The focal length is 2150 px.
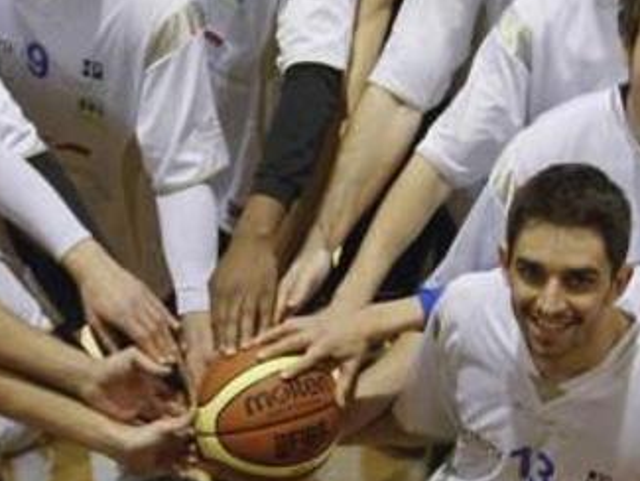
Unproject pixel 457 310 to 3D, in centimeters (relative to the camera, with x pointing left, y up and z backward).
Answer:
(-22, -11, -344)

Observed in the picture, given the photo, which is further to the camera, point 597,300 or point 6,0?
point 6,0

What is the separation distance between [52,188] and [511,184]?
896 mm

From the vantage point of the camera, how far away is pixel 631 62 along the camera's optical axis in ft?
11.8

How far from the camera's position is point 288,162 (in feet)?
13.4

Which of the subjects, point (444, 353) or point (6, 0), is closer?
point (444, 353)

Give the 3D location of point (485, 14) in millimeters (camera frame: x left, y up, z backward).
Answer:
(-325, 444, -4260)

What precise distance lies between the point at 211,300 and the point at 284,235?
22 cm

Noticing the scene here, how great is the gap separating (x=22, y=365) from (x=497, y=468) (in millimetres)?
852

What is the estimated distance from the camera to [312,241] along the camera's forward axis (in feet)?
13.4

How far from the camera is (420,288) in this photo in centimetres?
413

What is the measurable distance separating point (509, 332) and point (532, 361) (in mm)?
76

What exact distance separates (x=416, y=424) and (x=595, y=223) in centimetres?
69

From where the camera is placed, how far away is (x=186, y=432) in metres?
3.72

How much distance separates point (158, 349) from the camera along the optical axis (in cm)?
382

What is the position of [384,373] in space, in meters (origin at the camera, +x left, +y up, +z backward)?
(-0.11, -0.23, -3.74)

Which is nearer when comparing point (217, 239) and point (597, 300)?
point (597, 300)

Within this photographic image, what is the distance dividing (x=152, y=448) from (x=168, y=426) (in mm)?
47

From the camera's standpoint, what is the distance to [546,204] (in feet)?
10.5

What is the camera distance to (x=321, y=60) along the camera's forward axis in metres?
4.18

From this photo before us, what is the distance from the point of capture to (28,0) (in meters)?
4.21
